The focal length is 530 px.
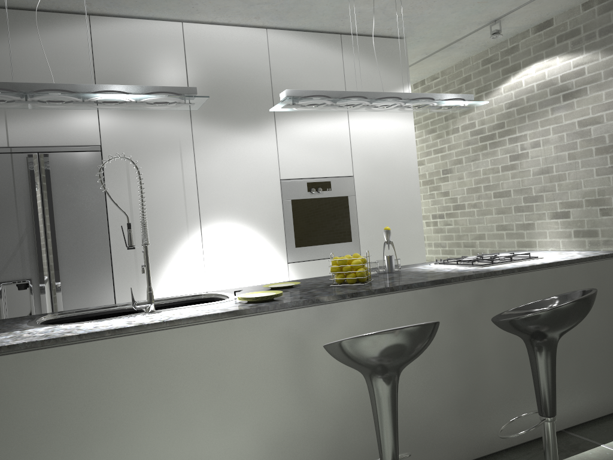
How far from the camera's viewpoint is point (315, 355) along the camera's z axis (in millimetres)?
2421

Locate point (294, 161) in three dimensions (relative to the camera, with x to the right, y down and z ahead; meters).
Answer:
(-0.10, -0.58, 4.48)

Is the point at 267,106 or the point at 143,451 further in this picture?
the point at 267,106

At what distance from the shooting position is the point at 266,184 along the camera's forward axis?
14.3 ft

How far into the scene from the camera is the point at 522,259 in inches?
128

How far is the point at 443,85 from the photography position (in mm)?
6227

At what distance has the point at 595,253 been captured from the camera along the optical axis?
3.35 metres

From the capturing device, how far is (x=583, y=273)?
10.3ft

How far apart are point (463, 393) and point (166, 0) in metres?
3.23

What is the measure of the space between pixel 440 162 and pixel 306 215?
2.58 meters

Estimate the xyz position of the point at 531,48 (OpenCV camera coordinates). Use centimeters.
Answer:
(214, -172, 504)

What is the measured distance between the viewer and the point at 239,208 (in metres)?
4.27

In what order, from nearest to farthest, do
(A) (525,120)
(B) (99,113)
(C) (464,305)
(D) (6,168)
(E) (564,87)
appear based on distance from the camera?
(C) (464,305) < (D) (6,168) < (B) (99,113) < (E) (564,87) < (A) (525,120)

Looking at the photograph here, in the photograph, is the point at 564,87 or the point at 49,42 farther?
the point at 564,87

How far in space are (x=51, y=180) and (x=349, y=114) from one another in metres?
2.48

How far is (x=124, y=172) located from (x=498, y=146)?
147 inches

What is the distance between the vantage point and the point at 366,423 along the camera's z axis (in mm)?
2516

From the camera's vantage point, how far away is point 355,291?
2.52 meters

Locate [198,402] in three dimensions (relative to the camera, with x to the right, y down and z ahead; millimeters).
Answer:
(-447, 715, 2198)

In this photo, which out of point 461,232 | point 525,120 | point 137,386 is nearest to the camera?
point 137,386

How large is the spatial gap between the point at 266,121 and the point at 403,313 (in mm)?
2339

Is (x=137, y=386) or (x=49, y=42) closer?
(x=137, y=386)

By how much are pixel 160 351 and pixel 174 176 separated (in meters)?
2.17
